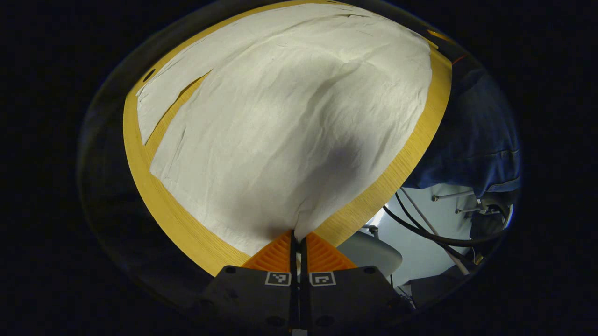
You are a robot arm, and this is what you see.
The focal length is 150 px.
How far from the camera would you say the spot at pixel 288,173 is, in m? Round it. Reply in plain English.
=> The depth of the spot at pixel 288,173 is 0.13 m.
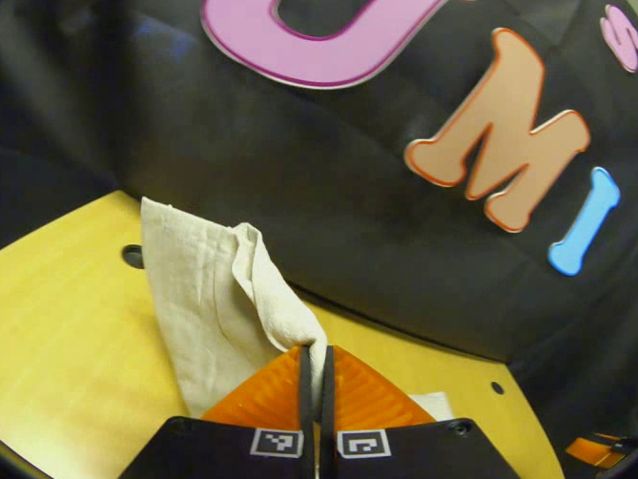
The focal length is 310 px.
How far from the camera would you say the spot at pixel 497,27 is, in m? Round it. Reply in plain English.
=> The depth of the spot at pixel 497,27 is 0.19 m.
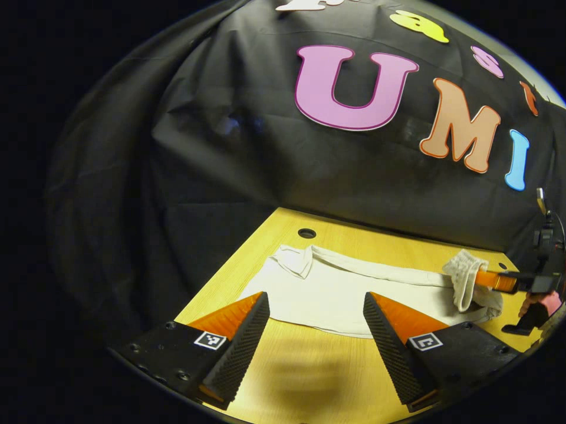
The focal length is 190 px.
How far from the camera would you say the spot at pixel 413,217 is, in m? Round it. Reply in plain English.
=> The depth of the spot at pixel 413,217 is 0.49 m.
